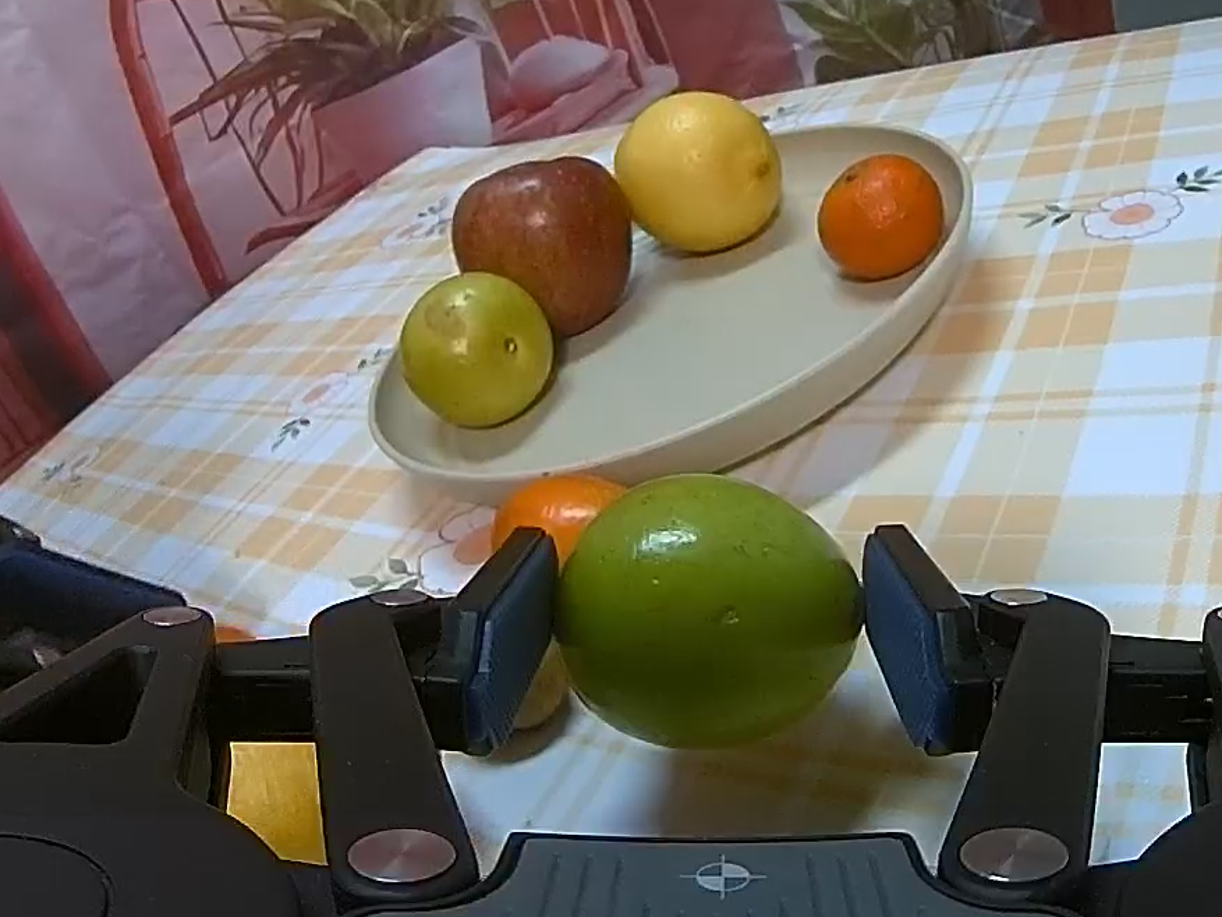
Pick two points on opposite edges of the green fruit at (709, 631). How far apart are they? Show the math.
Actual size ~ 3.9 cm
Endpoints: (709, 475), (709, 749)
Size in pixels = 749 - 475 = 274 px
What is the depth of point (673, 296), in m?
0.35
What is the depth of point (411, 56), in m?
0.78
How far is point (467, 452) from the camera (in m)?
0.31
